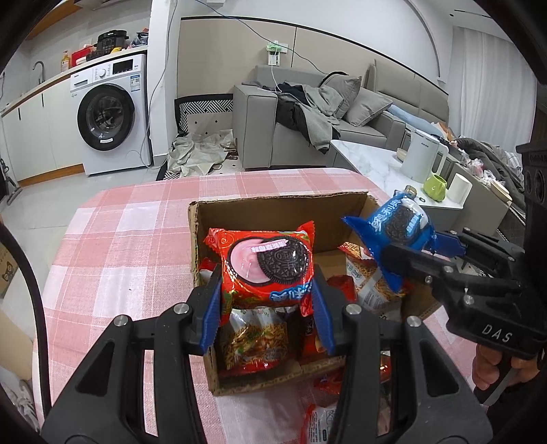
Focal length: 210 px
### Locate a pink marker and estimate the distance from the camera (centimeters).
I can't find the pink marker in this picture.

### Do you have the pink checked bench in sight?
Yes.

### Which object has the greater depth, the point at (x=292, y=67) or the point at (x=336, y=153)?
The point at (x=292, y=67).

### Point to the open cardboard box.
(x=274, y=213)

